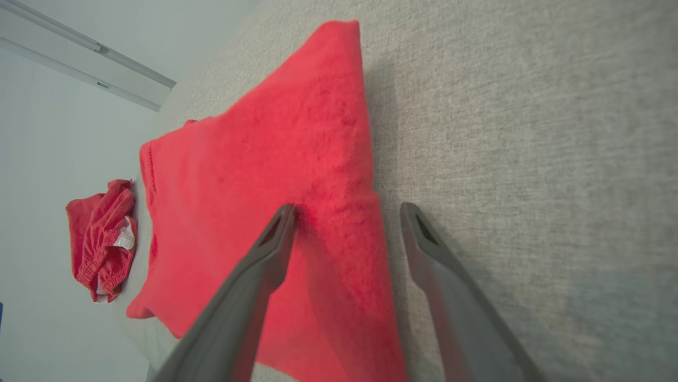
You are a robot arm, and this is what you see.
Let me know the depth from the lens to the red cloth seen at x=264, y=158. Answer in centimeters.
11.5 cm
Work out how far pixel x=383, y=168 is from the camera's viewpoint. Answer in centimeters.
12.6 cm
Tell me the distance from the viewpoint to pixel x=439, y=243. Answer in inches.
3.5 in
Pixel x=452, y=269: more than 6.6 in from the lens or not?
No
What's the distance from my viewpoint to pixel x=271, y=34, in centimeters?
25.4 cm
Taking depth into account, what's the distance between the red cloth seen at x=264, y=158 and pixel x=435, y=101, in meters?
0.080 m
